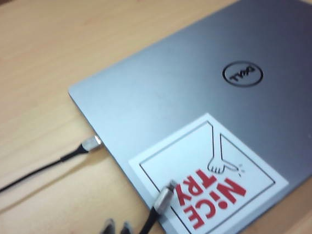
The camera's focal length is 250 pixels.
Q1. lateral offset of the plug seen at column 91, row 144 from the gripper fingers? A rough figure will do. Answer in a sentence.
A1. With respect to the gripper tips, the lateral displacement of the plug seen at column 91, row 144 is 4 centimetres left.

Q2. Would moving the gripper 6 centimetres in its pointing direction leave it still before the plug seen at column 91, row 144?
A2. yes

